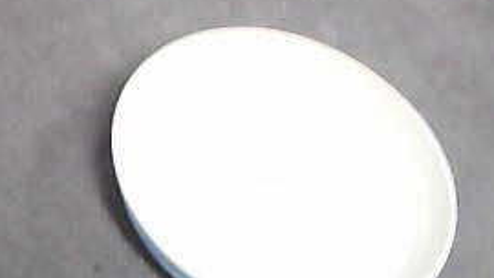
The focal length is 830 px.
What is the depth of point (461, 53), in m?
0.597
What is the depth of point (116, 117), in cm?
45.9
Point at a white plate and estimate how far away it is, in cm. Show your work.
Pixel: (286, 181)
Endpoints: (119, 100), (443, 262)
Size in the image = √((443 - 119)² + (262 - 100)²) = 362 px
Actual size ≈ 20.3 cm
Distance = focal length × actual size / size in the image = 830 × 20.3 / 362 = 46.5 cm
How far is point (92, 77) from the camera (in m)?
0.514
